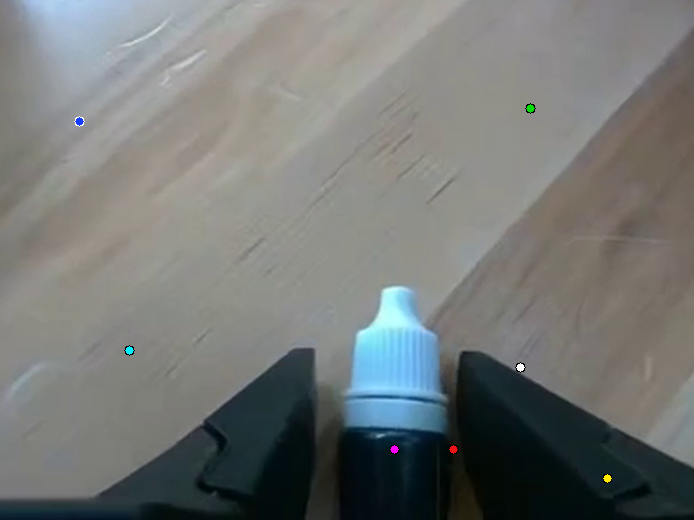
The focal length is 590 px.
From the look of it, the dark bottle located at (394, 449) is 4 inches from the camera.
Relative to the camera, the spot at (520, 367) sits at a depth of 4 inches.
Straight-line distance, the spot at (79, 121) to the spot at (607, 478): 5 inches.
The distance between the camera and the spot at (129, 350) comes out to 4 inches.
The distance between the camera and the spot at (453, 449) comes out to 4 inches.
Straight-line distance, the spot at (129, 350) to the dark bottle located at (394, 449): 2 inches.
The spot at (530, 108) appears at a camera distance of 5 inches.
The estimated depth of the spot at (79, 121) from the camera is 5 inches.
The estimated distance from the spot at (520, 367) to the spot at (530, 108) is 2 inches.
